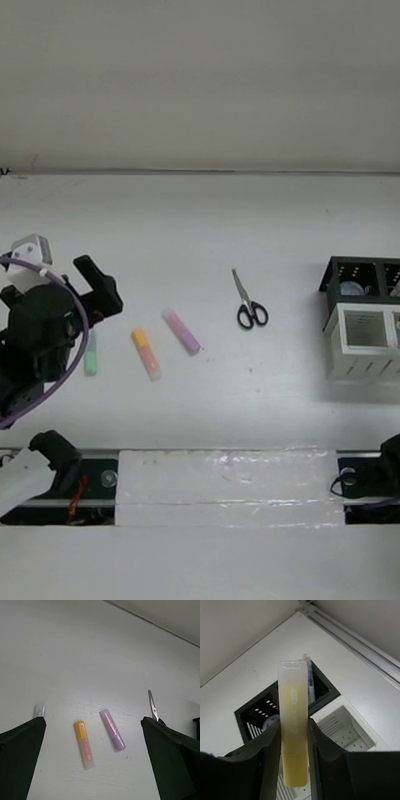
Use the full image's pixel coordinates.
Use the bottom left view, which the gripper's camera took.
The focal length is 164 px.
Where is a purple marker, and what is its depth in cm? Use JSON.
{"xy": [112, 735], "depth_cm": 43.5}
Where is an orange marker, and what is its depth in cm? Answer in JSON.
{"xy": [83, 743], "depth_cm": 39.9}
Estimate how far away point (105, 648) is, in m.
0.522
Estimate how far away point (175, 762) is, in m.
0.088
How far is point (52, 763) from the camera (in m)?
0.372
